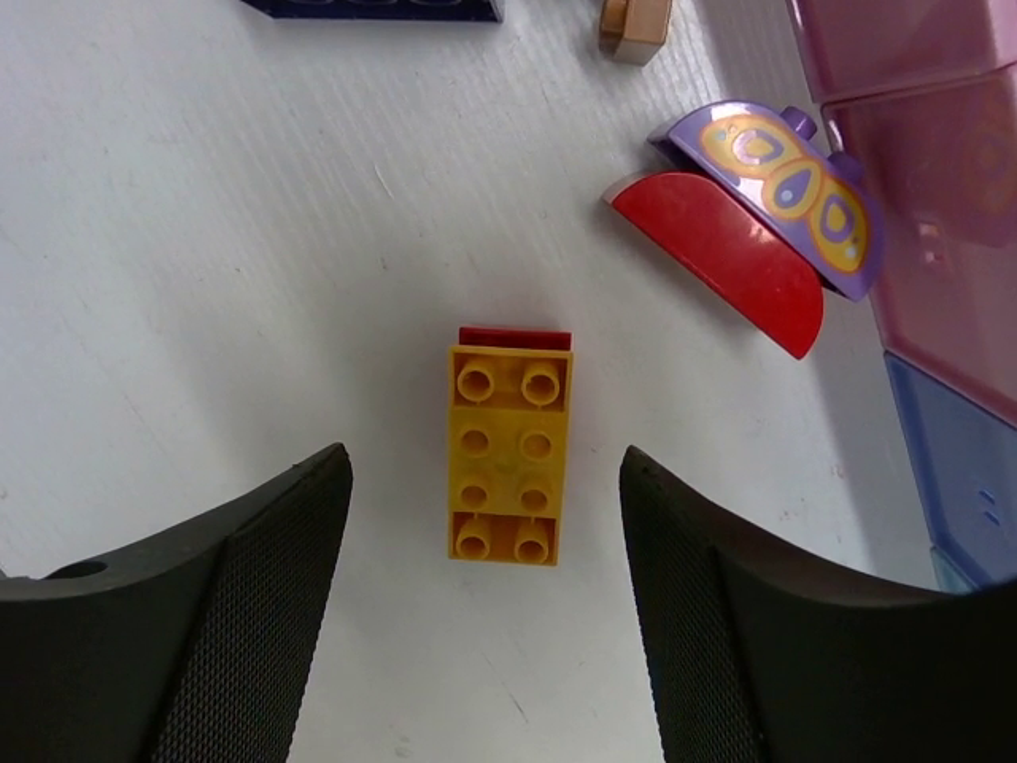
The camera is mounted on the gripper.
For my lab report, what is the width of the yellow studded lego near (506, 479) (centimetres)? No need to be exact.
3
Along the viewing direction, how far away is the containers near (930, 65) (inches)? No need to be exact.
4
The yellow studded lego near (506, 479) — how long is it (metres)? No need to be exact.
0.07
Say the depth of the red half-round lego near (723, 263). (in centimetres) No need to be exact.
15
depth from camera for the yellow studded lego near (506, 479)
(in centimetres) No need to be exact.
17
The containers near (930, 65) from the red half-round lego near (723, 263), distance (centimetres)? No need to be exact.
5
